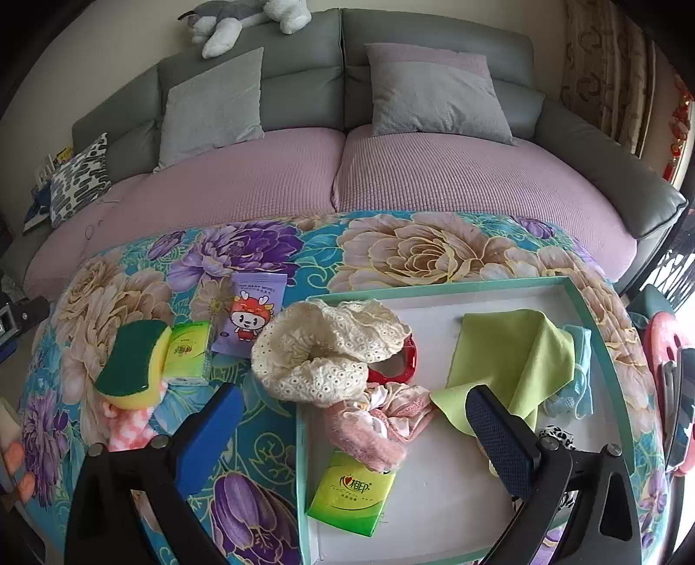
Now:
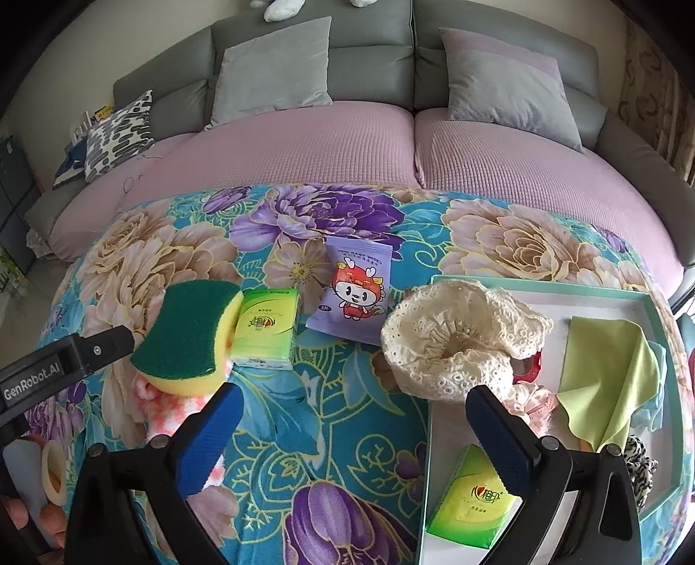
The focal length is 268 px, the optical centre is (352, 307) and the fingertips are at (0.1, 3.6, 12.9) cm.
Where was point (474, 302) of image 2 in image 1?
[320, 318]
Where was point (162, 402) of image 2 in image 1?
[120, 418]
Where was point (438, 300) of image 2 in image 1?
[295, 319]
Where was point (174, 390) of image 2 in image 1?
[126, 406]
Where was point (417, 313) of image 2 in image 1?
[281, 332]
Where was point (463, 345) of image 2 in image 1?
[320, 354]
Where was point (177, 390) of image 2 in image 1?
[128, 406]
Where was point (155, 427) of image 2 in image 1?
[114, 434]
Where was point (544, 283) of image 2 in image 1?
[431, 286]
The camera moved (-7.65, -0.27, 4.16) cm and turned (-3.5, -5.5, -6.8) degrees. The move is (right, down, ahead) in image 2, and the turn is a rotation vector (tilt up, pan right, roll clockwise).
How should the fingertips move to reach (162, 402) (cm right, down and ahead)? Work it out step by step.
In image 1: (120, 418)
Lens distortion: too large to triangulate
Estimated depth ~ 15.8 cm
Right of the camera ~ -14.6 cm
Down from the camera ~ 7.3 cm
Offset = (right, down, depth) - fingertips = (-14.6, 7.3, 15.8) - (0.1, 3.6, 12.9) = (-14.7, 3.7, 2.9) cm
Between the fingers? no
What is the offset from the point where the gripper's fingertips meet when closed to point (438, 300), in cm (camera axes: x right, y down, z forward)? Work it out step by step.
In image 1: (295, 319)
Lens distortion: small
Corrected for the turn = (295, 319) rotated by (3.5, 5.5, 6.8) degrees = (321, 297)
Parallax in x = 321 - 438 = -117 px
Pixels from centre = 321 - 352 = -31 px
Depth = (focal length * move right - pixels from centre * move ahead) / parallax = (268 * (-7.65) - (-31) * 4.16) / (-117) = (-2050.2 - (-128.96)) / (-117) = -1921.24 / (-117) = 16.4 cm
Right of the camera ~ 5.5 cm
Down from the camera ~ -0.4 cm
Offset = (right, down, depth) - fingertips = (5.5, -0.4, 16.4) - (0.1, 3.6, 12.9) = (5.4, -4.0, 3.5) cm
Between the fingers? no
